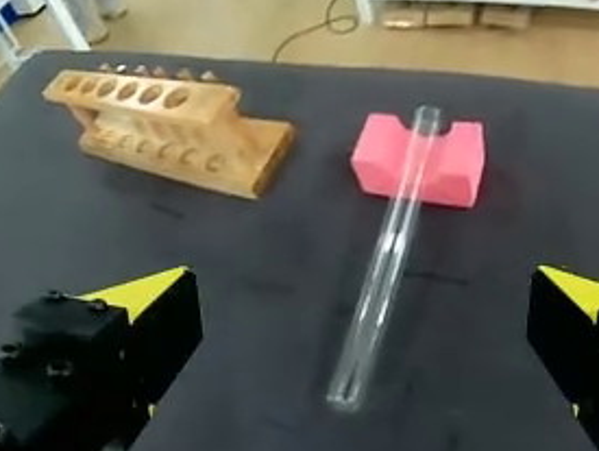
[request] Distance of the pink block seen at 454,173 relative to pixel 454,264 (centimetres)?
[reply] 5.7 cm
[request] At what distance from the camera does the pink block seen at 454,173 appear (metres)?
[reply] 0.264 m
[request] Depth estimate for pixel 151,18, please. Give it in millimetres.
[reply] 2391 mm
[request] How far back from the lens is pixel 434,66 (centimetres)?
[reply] 146.6 cm
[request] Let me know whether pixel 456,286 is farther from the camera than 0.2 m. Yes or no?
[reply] yes
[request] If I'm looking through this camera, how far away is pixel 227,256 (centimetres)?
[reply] 33.3 cm
